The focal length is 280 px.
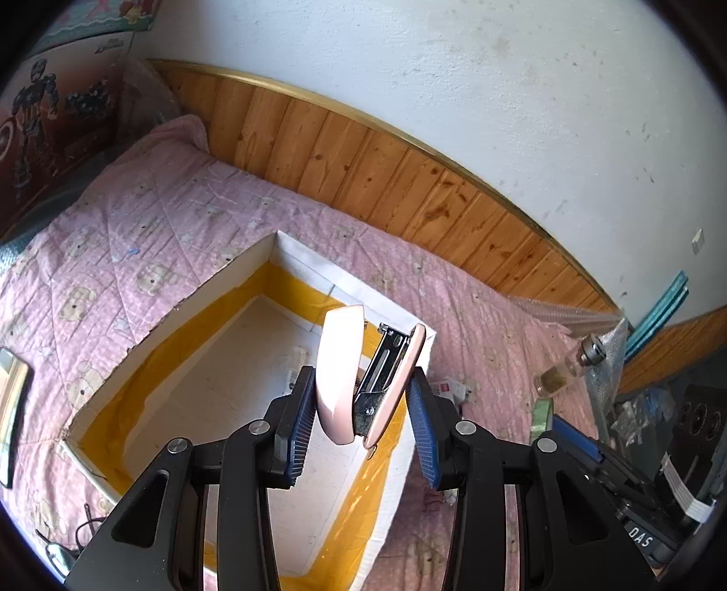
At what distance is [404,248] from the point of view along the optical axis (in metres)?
0.626

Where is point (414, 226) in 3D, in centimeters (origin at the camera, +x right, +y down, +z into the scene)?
(13.0, -17.9, 64.1)

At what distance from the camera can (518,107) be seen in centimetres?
40.6

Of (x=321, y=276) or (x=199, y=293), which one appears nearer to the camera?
(x=199, y=293)

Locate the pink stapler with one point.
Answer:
[358, 377]

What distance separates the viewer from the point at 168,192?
16.74 inches

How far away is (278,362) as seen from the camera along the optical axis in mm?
331

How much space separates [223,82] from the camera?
1.388 ft

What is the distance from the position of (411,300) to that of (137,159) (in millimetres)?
658

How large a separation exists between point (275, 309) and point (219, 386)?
135 mm

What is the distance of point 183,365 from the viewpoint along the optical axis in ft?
0.831

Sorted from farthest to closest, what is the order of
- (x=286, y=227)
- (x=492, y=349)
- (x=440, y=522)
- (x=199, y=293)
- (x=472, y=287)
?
(x=472, y=287) > (x=492, y=349) > (x=286, y=227) > (x=440, y=522) > (x=199, y=293)

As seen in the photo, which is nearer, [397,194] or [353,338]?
[353,338]

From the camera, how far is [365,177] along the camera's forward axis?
1.879ft

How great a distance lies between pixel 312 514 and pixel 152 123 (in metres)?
0.802

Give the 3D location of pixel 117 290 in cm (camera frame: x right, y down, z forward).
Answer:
(-32.8, -1.6, 27.6)

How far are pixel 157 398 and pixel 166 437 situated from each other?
0.042 m

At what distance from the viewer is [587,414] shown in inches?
22.76
